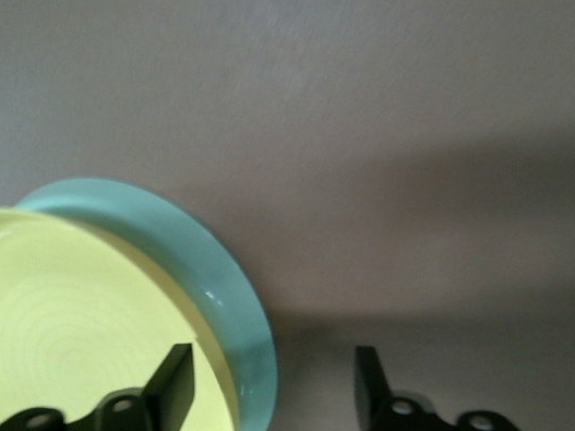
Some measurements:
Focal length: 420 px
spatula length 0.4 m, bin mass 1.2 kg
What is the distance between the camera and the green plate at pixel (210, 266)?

18.8 cm

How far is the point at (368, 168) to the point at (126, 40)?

11.7 cm

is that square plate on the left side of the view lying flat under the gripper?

The plate on the left is round, not square.

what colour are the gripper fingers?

black

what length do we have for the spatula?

The spatula is listed as 0.4 m long.

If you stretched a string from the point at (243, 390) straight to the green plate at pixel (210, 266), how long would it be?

5.8 cm

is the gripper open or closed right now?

open

